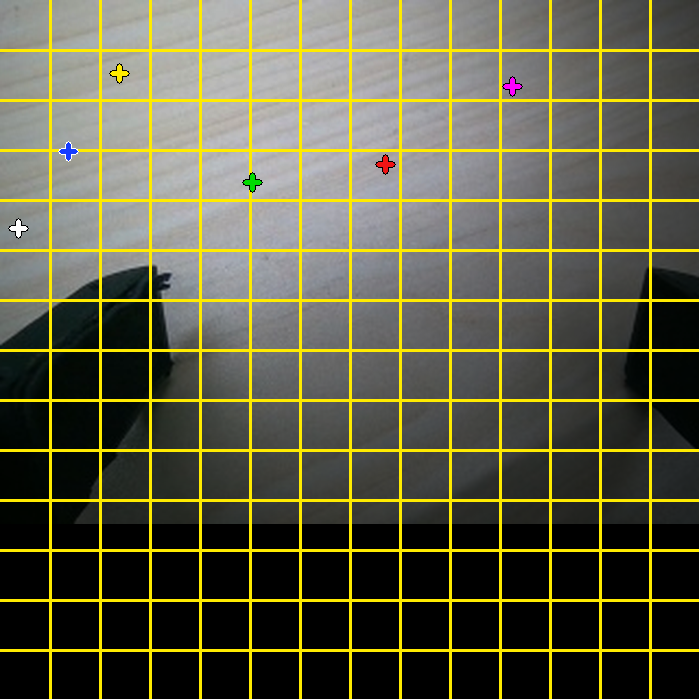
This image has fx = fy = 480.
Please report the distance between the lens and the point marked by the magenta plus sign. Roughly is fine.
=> 13 cm
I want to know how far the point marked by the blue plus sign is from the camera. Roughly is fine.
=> 12 cm
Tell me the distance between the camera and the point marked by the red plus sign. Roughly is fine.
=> 12 cm
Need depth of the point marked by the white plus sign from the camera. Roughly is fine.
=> 11 cm
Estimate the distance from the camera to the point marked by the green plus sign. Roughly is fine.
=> 12 cm
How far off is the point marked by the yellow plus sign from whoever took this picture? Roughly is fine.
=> 14 cm
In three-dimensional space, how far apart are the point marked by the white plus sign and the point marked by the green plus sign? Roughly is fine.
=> 6 cm
